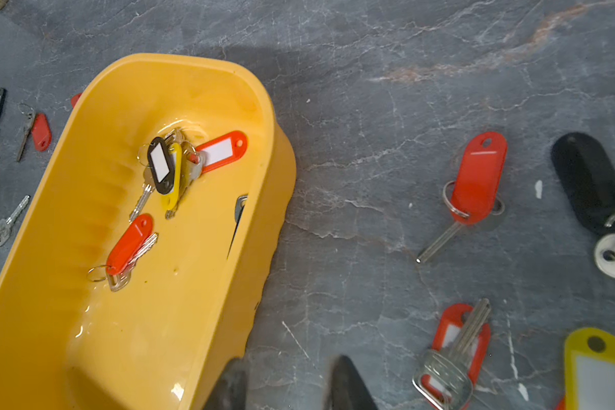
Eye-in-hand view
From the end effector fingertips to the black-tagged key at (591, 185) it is 6.5 inches.
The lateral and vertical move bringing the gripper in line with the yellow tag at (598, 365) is 5.1 inches right and 1.8 inches down.
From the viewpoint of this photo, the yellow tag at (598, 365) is 5.6 inches away.
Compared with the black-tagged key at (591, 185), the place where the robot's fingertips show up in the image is lower.
